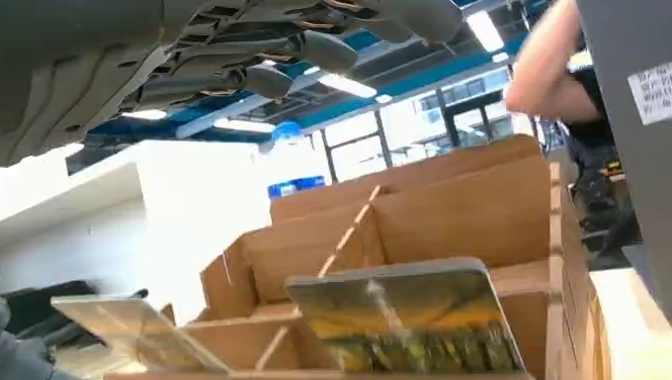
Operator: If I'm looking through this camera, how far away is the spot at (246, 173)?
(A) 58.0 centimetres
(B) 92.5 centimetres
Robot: A
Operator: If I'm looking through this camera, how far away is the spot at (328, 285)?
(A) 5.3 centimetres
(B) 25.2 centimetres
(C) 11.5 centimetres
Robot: C
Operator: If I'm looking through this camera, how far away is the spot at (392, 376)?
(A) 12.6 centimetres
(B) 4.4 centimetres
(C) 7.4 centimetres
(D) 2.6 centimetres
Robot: A
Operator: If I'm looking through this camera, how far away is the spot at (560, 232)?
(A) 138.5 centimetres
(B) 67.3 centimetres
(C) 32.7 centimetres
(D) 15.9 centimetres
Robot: D
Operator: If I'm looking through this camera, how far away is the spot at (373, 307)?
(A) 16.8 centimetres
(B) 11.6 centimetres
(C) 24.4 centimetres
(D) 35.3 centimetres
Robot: B
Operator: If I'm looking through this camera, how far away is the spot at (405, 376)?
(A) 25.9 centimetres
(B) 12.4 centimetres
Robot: B
